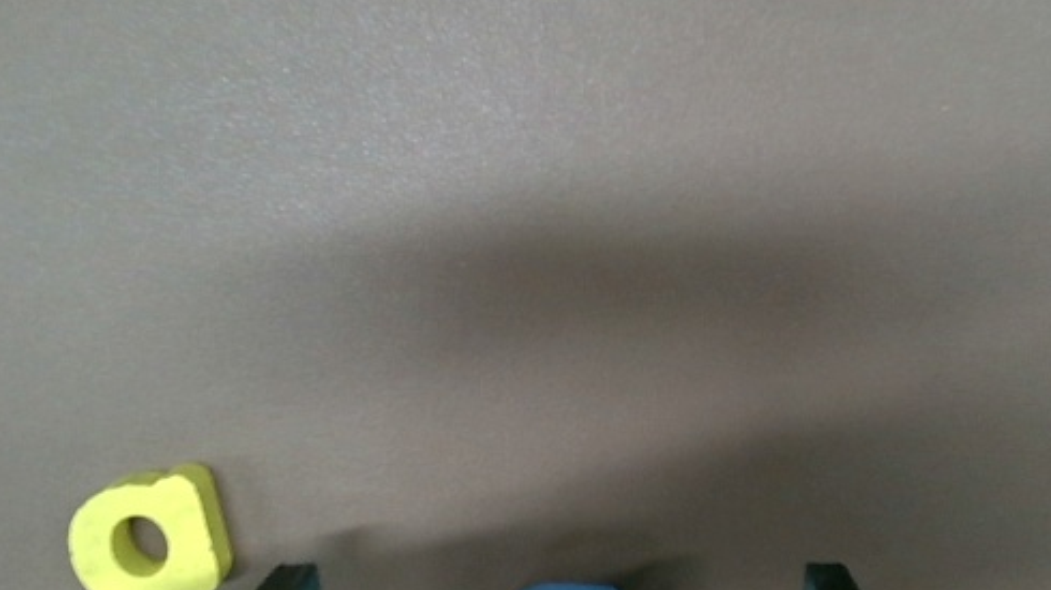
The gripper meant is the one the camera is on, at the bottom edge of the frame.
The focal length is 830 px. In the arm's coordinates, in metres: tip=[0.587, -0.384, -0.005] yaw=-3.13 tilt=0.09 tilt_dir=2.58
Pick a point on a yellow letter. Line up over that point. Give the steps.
Yellow letter: pixel (176, 500)
Where the gripper would land: (563, 567)
Offset right in the image ≈ -0.073 m
Offset up in the image ≈ 0.021 m
Image right, in the arm's axes = (cos(yaw), sin(yaw)) = (cos(-3.13), sin(-3.13)) = (-1.000, -0.012)
Image up, in the arm's axes = (-sin(yaw), cos(yaw)) = (0.012, -1.000)
Move = offset right × image right + offset up × image up = -0.073 × (-1.000, -0.012) + 0.021 × (0.012, -1.000) = (0.073, -0.020) m
Goal = tip + move = (0.587, -0.384) + (0.073, -0.020) = (0.660, -0.404) m
Distance to move = √(0.073² + (-0.020)²) = 0.076 m
Lined up before the move (within 0.02 m)? 0.076 ≥ 0.02, so no
